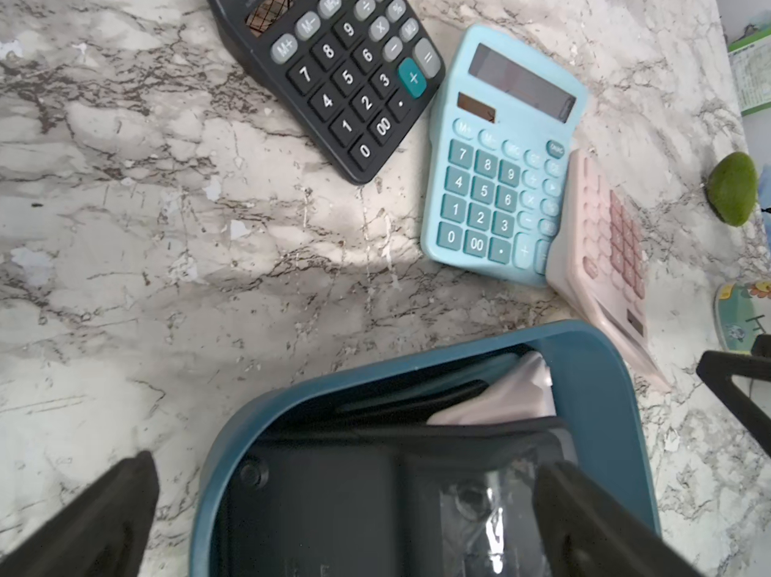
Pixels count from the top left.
Input: Would the pink calculator at x=597, y=266 remain out ahead of the end effector after it moves 4 inches forward?
Output: Yes.
Input: Please give the three-axis offset from the jaws to the black calculator at x=320, y=24. A rough figure will do.
Output: 1 inch to the left, 3 inches up and 8 inches forward.
Input: Is the target, the pink calculator at x=597, y=266, left or right of where the fingers are?
Output: Right.
